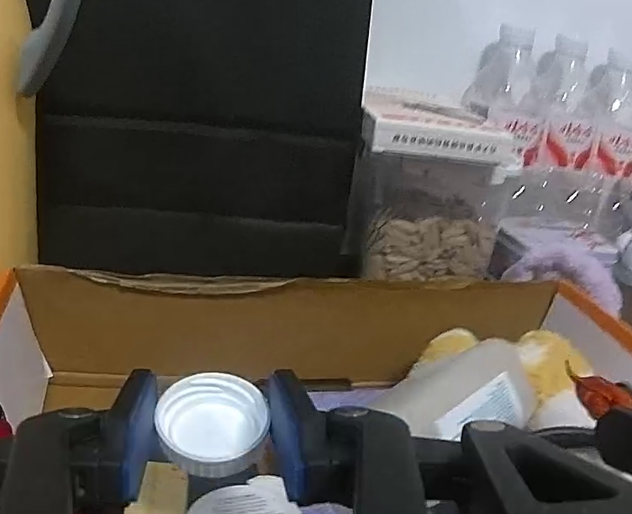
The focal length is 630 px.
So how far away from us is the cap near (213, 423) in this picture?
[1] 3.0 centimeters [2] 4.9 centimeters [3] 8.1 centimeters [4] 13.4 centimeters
4
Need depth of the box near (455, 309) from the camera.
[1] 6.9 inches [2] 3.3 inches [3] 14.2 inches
3
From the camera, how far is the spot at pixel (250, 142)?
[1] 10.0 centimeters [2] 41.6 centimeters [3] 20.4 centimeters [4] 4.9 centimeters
2
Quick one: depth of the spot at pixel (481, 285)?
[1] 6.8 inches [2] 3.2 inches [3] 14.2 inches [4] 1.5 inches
3
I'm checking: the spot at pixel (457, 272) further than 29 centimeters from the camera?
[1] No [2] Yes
2
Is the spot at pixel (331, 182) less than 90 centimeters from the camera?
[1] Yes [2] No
1
